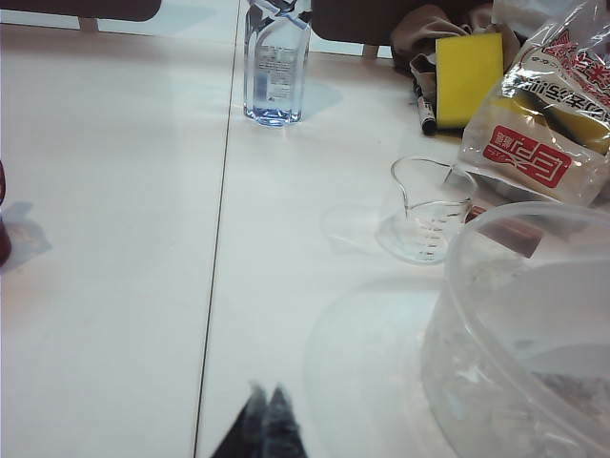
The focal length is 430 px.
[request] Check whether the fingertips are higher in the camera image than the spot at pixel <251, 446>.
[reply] yes
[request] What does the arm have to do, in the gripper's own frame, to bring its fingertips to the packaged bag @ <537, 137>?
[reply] right: 7.1 inches / down: 1.5 inches / forward: 10.6 inches
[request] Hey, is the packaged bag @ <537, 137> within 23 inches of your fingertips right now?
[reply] yes
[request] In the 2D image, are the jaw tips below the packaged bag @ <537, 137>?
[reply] yes
